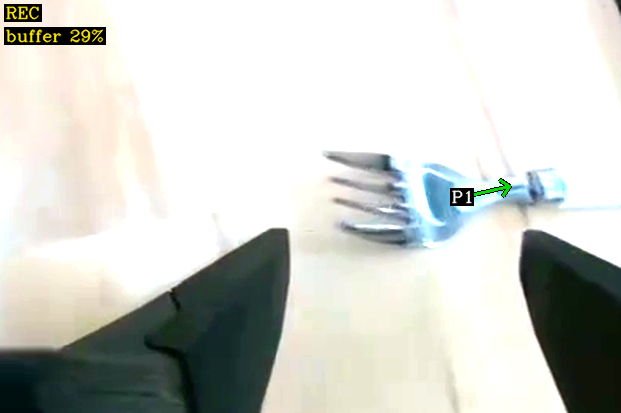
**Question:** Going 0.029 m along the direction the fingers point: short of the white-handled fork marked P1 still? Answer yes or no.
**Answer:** yes

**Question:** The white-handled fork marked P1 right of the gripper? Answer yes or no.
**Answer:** yes

